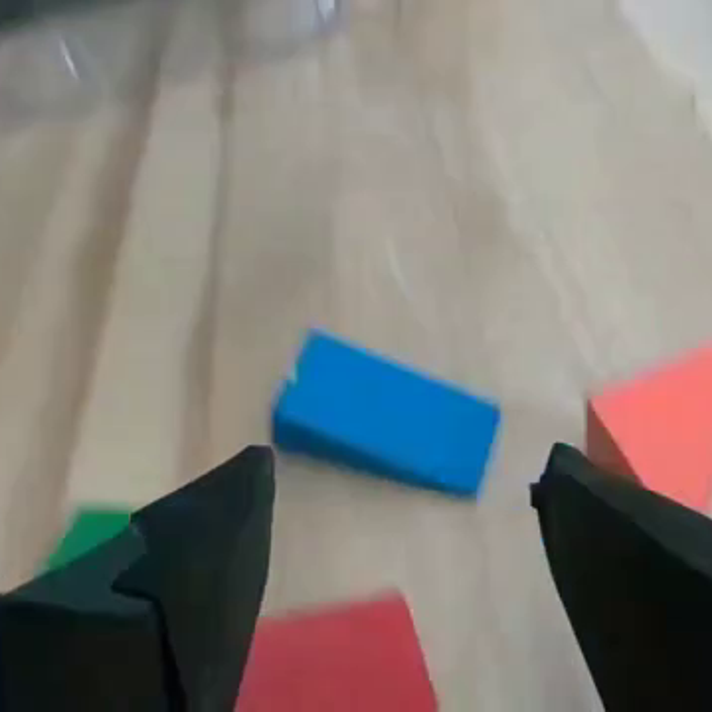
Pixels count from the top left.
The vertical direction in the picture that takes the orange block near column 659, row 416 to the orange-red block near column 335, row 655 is down.
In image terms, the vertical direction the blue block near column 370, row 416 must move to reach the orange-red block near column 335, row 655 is down.
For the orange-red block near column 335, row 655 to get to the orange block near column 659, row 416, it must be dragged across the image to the right.
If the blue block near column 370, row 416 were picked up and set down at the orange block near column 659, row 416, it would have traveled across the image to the right.
